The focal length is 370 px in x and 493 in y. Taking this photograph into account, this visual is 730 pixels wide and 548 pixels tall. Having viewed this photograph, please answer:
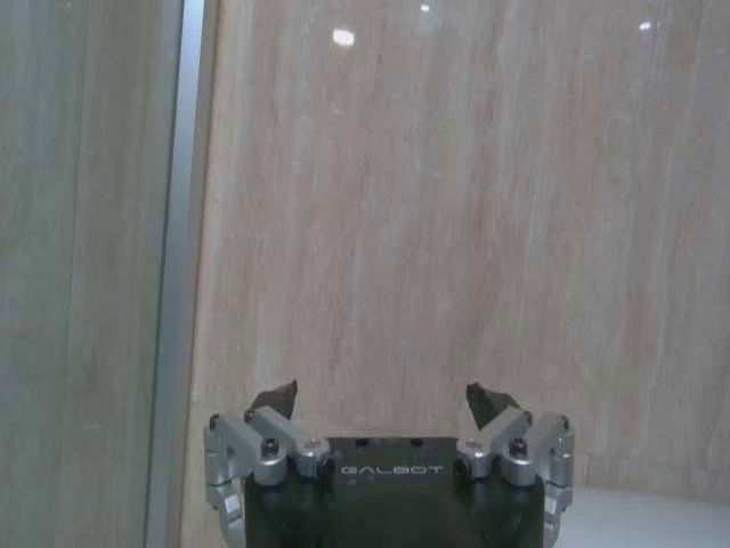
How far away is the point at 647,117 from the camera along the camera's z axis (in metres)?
0.508

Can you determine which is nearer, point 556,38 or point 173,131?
point 173,131

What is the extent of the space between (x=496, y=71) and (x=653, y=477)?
19.72 inches

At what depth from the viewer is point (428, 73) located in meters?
0.465

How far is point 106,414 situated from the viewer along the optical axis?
41.7 cm

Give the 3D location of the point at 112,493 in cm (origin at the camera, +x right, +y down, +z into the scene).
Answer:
(-28.6, 17.7, 41.2)

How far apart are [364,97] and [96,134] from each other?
29.7 cm

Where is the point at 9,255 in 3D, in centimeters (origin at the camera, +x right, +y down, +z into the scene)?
(-37.4, -2.1, 38.5)

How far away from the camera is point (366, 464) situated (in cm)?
12.2

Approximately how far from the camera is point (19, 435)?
0.412 metres

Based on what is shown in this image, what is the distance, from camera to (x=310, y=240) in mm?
449

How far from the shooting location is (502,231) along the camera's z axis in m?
0.486

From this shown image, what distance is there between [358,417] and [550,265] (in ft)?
0.991

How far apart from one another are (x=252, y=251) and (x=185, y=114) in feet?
0.427

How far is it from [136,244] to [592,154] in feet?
1.880

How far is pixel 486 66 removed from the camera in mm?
475

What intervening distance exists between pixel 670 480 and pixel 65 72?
2.881ft

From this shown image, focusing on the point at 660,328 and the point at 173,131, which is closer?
the point at 173,131

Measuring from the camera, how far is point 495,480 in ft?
0.381

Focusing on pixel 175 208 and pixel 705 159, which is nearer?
pixel 175 208

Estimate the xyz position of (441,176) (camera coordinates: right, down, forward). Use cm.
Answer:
(9.3, -10.0, 47.1)
